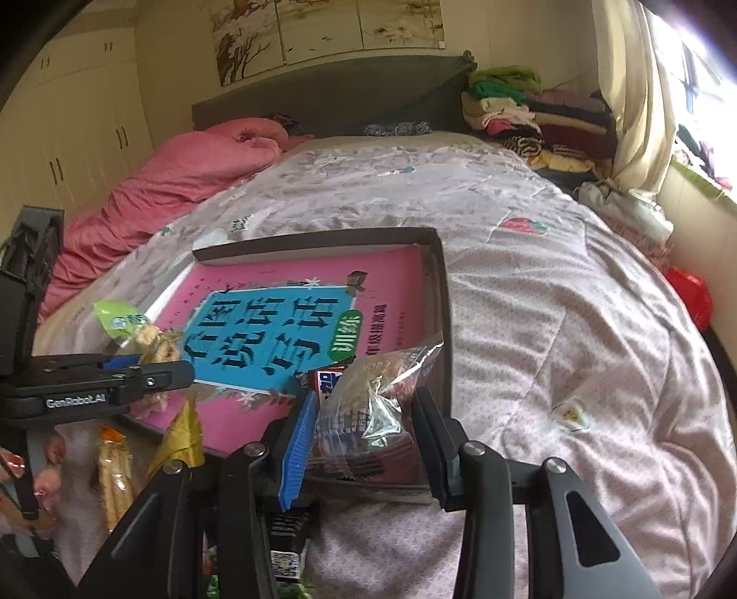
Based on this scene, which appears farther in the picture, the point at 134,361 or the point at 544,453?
the point at 134,361

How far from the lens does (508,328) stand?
7.54 inches

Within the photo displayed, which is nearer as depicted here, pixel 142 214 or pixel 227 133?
pixel 142 214

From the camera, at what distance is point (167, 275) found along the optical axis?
27.3cm

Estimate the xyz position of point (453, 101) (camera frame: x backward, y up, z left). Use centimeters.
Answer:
(-136.1, 143.9, -57.7)

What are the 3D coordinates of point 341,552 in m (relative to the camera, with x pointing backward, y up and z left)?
(-0.103, -0.112, 0.012)

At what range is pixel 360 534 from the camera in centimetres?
11.0

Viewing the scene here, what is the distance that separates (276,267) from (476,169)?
0.57 m

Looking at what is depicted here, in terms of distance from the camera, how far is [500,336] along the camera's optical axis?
189 mm

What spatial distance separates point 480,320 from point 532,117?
1.59m

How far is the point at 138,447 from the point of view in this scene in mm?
144

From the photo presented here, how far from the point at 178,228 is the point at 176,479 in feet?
2.13

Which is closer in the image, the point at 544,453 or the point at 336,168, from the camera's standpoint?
the point at 544,453

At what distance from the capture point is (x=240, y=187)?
0.67 m

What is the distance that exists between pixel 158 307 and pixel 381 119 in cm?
183.8

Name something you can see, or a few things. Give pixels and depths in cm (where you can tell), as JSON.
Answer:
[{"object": "pink blanket", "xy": [184, 184], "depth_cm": 58.9}, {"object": "pale floral quilt", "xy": [544, 295], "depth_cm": 20.4}, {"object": "crinkled clear bag", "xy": [369, 396]}]

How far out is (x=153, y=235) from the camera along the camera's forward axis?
553 millimetres

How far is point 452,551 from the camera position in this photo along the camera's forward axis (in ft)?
0.31
